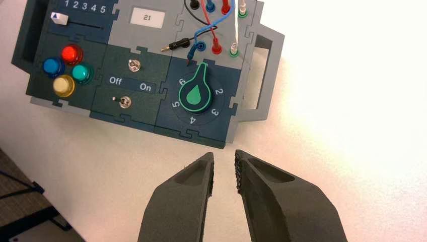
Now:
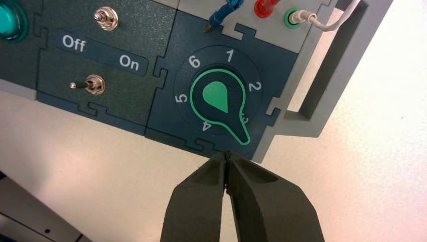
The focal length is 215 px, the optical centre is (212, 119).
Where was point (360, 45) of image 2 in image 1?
[275, 61]
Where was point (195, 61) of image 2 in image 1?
[182, 81]
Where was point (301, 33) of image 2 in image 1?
[240, 59]
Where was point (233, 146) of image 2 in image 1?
[212, 132]
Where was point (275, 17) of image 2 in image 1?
[224, 53]
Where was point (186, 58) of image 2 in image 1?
[177, 80]
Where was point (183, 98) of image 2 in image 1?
[176, 104]
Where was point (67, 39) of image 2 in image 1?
[112, 78]
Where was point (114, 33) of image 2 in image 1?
[137, 72]
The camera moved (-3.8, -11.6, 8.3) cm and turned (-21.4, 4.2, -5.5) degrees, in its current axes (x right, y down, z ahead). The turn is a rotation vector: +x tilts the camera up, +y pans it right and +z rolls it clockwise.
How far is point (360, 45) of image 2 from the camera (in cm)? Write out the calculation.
Match in image 1: (275, 61)
Lens distortion: small
Corrected for the turn = (275, 61) rotated by (21.4, -4.2, 5.5) degrees = (279, -30)
Shift in x = 279 - 360 = -81 px
Pixels from centre = 279 - 212 = 67 px
Depth = (focal length * move right - pixels from centre * move ahead) / shift = (215 * (-3.8) - 67 * 8.3) / (-81) = (-817 - 556.1) / (-81) = -1373.1 / (-81) = 17.0 cm
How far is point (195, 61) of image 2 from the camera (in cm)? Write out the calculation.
Match in image 1: (182, 81)
Lens distortion: small
Corrected for the turn = (182, 81) rotated by (21.4, -4.2, 5.5) degrees = (168, -18)
Shift in y = -18 - 61 = -79 px
Pixels from centre = -18 - 119 = -137 px
Depth = (focal length * move down - pixels from centre * move ahead) / shift = (215 * (-11.6) - (-137) * 8.3) / (-79) = (-2494 - (-1137.1)) / (-79) = -1356.9 / (-79) = 17.2 cm
